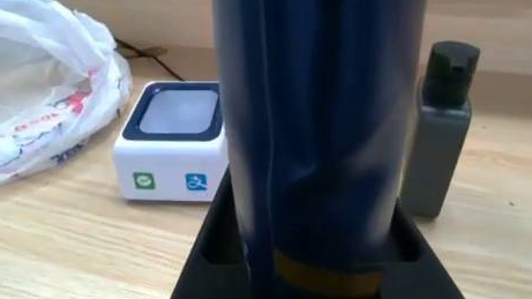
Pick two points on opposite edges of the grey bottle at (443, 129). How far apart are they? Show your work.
Real size: about 3.4 cm
Edges: (416, 125), (466, 133)
Apparent size = sqrt((466 - 416)^2 + (133 - 125)^2) = 51 px
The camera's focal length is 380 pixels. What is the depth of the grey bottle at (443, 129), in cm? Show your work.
Distance = focal length * real size / apparent size = 380 * 3.4 / 51 = 25.3 cm
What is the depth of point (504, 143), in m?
0.409
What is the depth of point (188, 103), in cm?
36.0
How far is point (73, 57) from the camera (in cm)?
51.1
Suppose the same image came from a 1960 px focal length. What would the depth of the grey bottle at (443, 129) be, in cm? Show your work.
Distance = focal length * real size / apparent size = 1960 * 3.4 / 51 = 130.7 cm
